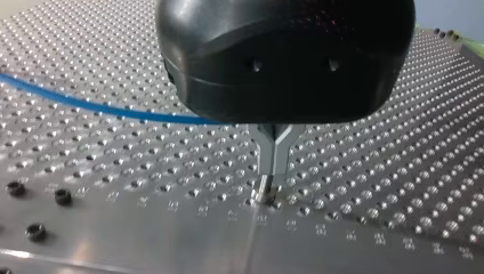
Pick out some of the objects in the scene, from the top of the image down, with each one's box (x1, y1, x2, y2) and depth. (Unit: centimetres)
- black screw: [6, 182, 25, 198]; 21.9 cm
- black screw: [55, 188, 72, 206]; 21.9 cm
- black screw: [25, 223, 47, 242]; 19.7 cm

